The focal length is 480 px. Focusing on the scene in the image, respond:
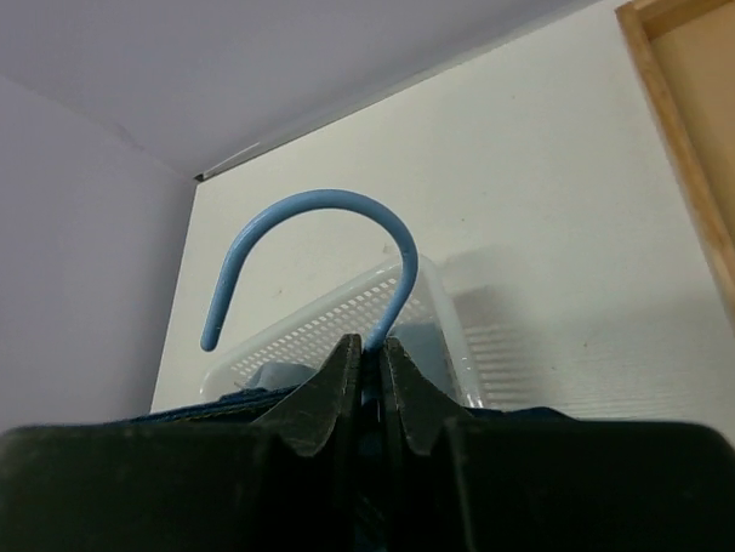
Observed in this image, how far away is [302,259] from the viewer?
717 mm

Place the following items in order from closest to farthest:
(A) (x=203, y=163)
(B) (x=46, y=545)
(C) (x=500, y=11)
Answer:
(B) (x=46, y=545)
(C) (x=500, y=11)
(A) (x=203, y=163)

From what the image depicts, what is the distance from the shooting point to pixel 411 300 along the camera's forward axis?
0.504 m

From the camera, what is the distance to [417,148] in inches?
25.75

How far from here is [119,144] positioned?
3.038 feet

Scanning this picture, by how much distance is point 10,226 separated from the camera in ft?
2.446

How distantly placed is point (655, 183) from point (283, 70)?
55.8 centimetres

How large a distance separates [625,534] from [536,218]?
51.7 centimetres

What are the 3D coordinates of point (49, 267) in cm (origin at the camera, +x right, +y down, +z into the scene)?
(-52.2, -1.4, 78.1)

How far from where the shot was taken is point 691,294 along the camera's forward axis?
1.309 ft

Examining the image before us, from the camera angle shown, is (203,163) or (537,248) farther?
(203,163)

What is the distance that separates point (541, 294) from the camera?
1.568 feet

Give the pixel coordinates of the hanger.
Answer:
(314, 199)

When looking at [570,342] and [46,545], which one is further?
[570,342]

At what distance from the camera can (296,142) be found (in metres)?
0.836

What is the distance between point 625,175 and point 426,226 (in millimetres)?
226

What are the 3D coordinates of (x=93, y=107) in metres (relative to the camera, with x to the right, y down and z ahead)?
(-0.489, -0.302, 0.853)

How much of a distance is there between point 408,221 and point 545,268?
0.196 metres
